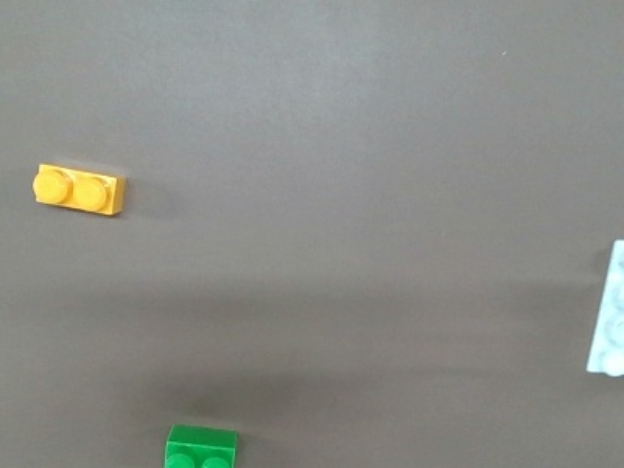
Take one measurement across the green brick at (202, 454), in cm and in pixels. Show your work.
True size ~ 6.4 cm
Edges: (165, 451), (234, 458)
Size in the image = sqrt((234 - 165)**2 + (458 - 451)**2) = 69 px
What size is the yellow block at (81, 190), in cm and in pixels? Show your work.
True size ~ 7.0 cm
Edges: (33, 182), (122, 197)
Size in the image = sqrt((122 - 33)**2 + (197 - 182)**2) = 90 px
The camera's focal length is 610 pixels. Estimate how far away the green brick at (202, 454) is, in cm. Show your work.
Distance from the camera = focal length * true size / size in the image = 610 * 6.4 / 69 = 56.6 cm
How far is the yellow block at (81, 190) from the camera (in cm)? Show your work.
Distance from the camera = focal length * true size / size in the image = 610 * 7.0 / 90 = 47.4 cm
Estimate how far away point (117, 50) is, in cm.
50.1
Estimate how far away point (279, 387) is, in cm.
57.8
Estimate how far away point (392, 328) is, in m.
0.566
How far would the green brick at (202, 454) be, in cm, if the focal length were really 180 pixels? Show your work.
Distance from the camera = focal length * true size / size in the image = 180 * 6.4 / 69 = 16.7 cm
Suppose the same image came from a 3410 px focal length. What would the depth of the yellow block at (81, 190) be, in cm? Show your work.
Distance from the camera = focal length * true size / size in the image = 3410 * 7.0 / 90 = 265.2 cm
